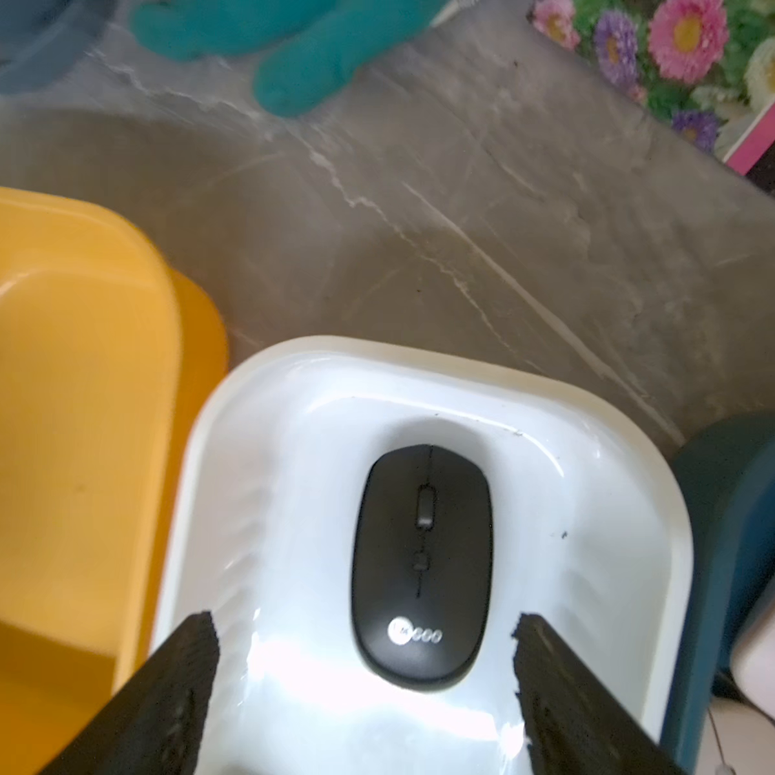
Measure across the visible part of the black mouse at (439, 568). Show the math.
True span ≈ 5.0 cm
Edges: (353, 560), (491, 573)
Span in the image = √((491 - 353)² + (573 - 560)²) = 139 px
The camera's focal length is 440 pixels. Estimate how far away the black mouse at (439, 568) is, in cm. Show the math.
Distance from the camera = focal length × true span / span in the image = 440 × 5.0 / 139 = 15.8 cm
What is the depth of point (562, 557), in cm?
18.6
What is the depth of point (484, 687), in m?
0.189
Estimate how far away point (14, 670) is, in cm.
23.2
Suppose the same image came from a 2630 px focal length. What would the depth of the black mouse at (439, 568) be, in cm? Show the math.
Distance from the camera = focal length × true span / span in the image = 2630 × 5.0 / 139 = 94.6 cm
